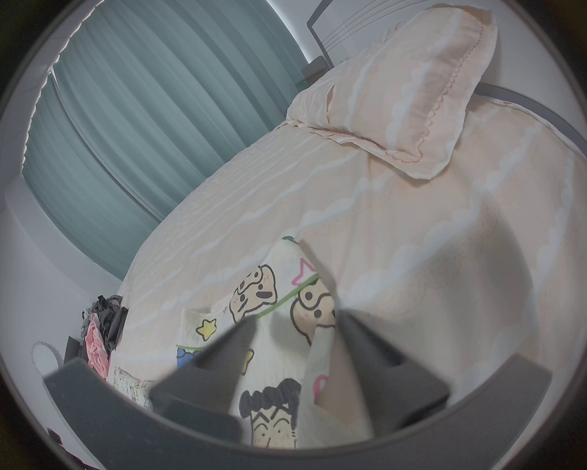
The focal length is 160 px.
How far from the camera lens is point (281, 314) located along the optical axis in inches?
3.64

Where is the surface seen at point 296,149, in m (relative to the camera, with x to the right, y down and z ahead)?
(0.007, -0.172, 0.298)

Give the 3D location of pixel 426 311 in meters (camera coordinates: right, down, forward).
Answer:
(0.069, 0.040, 0.062)

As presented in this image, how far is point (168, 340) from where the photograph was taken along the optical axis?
14.3 centimetres

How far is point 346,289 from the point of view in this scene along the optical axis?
0.298 feet

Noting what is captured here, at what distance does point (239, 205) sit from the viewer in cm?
26.3

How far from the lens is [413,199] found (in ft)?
0.34

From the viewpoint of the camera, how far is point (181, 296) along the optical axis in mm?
187

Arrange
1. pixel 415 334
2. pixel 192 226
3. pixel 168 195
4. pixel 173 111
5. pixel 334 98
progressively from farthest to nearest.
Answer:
pixel 168 195
pixel 173 111
pixel 192 226
pixel 334 98
pixel 415 334

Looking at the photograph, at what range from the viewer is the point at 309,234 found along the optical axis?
13.5 centimetres

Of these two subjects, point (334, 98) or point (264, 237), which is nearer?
point (264, 237)

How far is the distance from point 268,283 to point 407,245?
99 mm

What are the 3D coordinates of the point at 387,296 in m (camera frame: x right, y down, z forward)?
(0.053, 0.034, 0.077)

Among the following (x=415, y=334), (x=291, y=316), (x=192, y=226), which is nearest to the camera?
(x=415, y=334)

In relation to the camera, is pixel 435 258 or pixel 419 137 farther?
pixel 419 137

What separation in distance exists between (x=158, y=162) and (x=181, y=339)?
56.28 inches

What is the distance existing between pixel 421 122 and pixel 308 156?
16.9cm

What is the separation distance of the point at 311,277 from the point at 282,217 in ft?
0.30

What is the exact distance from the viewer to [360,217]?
0.12m

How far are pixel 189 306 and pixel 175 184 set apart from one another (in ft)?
4.41

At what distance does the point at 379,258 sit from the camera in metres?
0.09

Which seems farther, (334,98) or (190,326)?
(334,98)

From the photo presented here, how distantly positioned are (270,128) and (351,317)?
131.8cm
